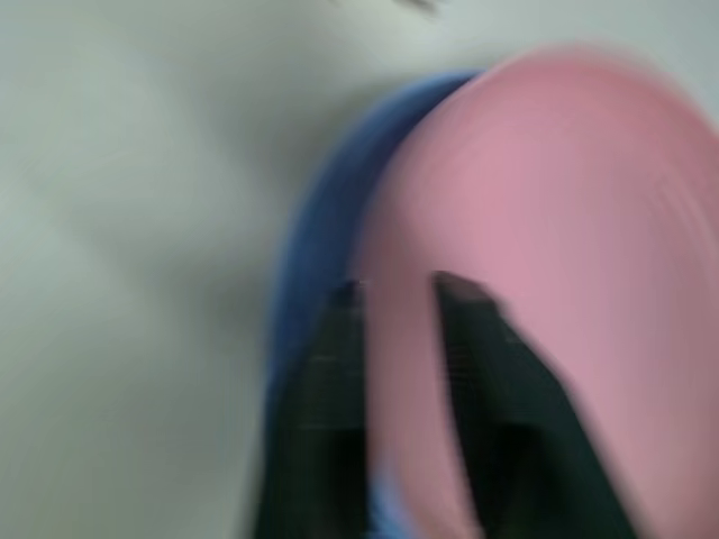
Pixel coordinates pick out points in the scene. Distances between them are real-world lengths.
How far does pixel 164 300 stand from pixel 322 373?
8.0cm

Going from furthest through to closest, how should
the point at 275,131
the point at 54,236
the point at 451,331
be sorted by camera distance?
the point at 275,131, the point at 54,236, the point at 451,331

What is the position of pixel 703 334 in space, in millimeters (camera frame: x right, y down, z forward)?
(156, 29, 197)

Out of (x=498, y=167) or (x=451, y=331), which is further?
(x=498, y=167)

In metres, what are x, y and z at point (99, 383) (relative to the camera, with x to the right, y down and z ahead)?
(-0.069, 0.031, 0.120)

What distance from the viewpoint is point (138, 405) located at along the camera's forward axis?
12.3 centimetres

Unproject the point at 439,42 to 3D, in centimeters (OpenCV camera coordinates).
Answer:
(3.3, -8.9, 17.2)

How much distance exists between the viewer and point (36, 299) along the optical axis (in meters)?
0.114

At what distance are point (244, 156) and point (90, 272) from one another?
2.21 inches

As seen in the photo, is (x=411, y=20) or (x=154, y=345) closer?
(x=154, y=345)

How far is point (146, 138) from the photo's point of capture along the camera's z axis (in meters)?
0.129

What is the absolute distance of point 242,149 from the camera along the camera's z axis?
0.462ft

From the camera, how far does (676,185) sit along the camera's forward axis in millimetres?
188

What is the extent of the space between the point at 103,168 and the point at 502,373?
0.117 metres

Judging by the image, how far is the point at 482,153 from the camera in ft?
0.466

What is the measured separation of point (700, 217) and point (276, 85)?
187mm

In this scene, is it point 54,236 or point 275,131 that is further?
point 275,131

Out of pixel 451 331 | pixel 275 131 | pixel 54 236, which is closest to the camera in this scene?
pixel 451 331

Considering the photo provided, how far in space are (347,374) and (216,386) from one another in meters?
0.079

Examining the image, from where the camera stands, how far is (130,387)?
0.403ft

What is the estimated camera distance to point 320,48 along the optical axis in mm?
154

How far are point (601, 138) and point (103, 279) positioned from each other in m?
0.180

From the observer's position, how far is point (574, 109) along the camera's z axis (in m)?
0.162
